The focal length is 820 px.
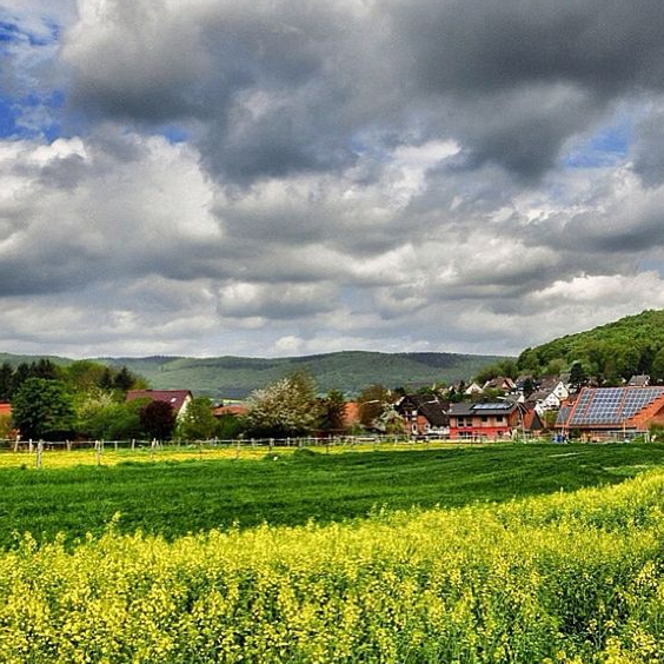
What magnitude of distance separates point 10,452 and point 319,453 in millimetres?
25737

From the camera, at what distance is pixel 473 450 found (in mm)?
66781

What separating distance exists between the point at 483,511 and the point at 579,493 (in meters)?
4.73

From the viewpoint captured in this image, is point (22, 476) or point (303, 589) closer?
point (303, 589)

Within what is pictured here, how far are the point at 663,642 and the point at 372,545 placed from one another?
4.64 metres

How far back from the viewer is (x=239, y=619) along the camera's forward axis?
9138 mm

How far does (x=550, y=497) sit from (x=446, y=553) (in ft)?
38.9

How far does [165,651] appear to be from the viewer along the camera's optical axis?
26.2 feet

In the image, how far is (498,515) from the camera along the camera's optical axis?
18.0 m

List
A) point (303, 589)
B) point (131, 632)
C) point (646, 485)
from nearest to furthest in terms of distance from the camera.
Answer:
point (131, 632) < point (303, 589) < point (646, 485)

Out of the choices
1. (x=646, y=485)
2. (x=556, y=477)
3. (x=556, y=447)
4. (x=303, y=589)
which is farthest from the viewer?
(x=556, y=447)

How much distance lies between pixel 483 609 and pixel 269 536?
380 cm

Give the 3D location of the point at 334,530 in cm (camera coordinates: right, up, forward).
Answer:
(5, -330, 1358)

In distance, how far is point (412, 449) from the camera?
75294mm

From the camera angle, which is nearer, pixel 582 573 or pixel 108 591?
pixel 108 591

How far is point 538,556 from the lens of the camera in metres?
11.7

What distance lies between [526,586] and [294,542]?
3.76 meters

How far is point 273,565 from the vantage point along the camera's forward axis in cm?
1099

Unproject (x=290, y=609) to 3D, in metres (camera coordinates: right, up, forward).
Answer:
(-0.47, -3.12, 9.19)

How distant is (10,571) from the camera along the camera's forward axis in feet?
34.4

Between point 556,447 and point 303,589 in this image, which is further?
point 556,447

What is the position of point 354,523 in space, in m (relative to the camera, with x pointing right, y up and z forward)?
(0.51, -4.26, 18.17)

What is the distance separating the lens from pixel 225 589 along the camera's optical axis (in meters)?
10.6
